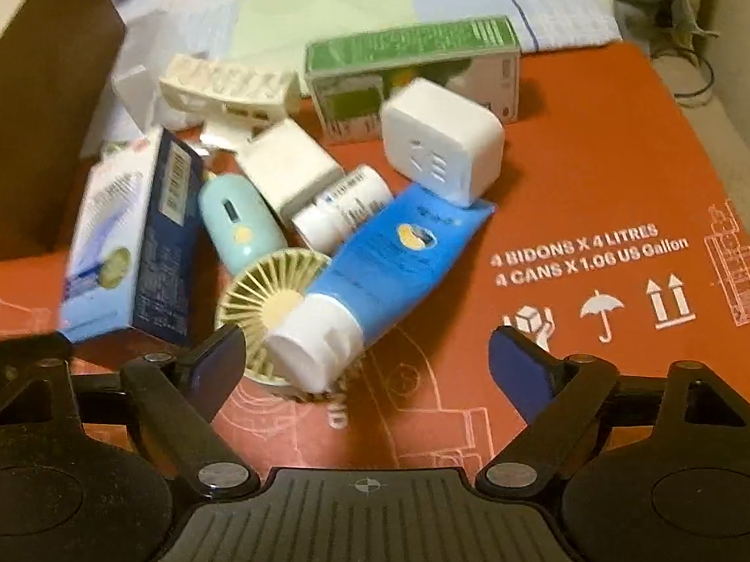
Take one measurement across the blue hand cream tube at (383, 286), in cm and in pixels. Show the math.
Physical size ≈ 3.9 cm
Endpoints: (344, 245), (408, 312)
Apparent size = √((408 − 344)² + (312 − 245)²) = 93 px
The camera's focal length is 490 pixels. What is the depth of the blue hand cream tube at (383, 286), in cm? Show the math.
Depth = focal length × physical size ÷ apparent size = 490 × 3.9 ÷ 93 = 20.5 cm
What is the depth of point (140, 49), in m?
0.291
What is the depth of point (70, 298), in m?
0.213
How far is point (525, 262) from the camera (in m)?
0.233
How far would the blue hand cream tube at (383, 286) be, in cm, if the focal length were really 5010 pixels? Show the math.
Depth = focal length × physical size ÷ apparent size = 5010 × 3.9 ÷ 93 = 210.1 cm
